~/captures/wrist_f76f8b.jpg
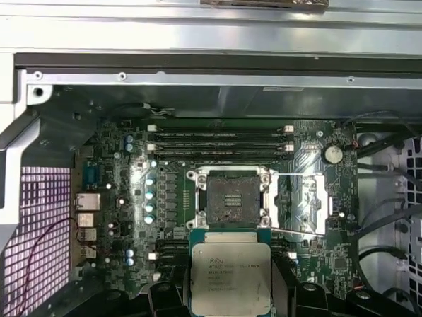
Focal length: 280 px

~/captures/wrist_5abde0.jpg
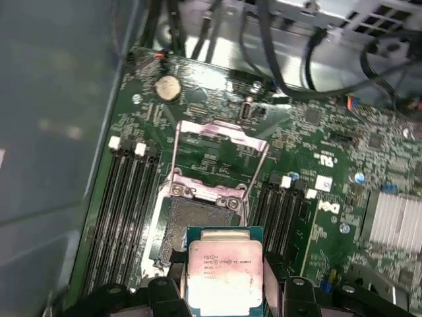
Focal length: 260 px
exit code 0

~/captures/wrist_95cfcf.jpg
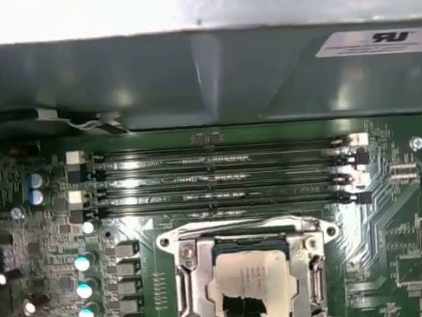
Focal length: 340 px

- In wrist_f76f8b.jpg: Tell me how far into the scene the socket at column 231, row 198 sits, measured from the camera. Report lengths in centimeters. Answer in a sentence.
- The z-distance from the camera to the socket at column 231, row 198 is 31.1 cm.
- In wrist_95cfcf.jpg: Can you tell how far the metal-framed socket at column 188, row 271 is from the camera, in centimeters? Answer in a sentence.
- From where the picture was taken, the metal-framed socket at column 188, row 271 is about 18.9 cm away.
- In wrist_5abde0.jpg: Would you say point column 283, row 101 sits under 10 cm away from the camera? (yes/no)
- No.
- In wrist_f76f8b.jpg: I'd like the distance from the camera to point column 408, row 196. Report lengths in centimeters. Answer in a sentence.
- The z-distance from the camera to point column 408, row 196 is 32.2 cm.
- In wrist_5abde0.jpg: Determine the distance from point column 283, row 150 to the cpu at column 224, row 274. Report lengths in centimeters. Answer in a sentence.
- distance from point column 283, row 150 to the cpu at column 224, row 274 is roughly 11.6 cm
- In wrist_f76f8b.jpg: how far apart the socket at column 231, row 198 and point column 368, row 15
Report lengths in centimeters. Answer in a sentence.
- The straight-line distance between the socket at column 231, row 198 and point column 368, row 15 is 29.0 cm.
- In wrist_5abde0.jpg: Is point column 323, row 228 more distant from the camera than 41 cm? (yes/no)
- No.
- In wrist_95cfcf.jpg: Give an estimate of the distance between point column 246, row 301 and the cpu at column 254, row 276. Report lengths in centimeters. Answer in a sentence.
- Measured in 3D, the distance from point column 246, row 301 to the cpu at column 254, row 276 is 3.3 cm.
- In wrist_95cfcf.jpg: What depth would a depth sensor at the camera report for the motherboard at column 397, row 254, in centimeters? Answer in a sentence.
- The camera sees the motherboard at column 397, row 254 at a depth of 19.2 cm.
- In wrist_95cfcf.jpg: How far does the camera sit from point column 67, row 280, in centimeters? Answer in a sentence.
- Point column 67, row 280 lies at roughly 19.5 cm from the camera.
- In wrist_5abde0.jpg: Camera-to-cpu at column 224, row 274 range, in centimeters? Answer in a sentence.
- The distance from the camera to the cpu at column 224, row 274 is 15.1 cm.
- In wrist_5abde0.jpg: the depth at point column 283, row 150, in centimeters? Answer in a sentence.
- The camera is separated from point column 283, row 150 by 22.2 cm.
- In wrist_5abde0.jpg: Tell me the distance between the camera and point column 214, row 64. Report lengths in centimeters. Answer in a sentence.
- Point column 214, row 64 appears at a camera distance of 23.6 cm.
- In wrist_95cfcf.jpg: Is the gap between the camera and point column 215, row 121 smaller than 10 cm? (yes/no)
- No.
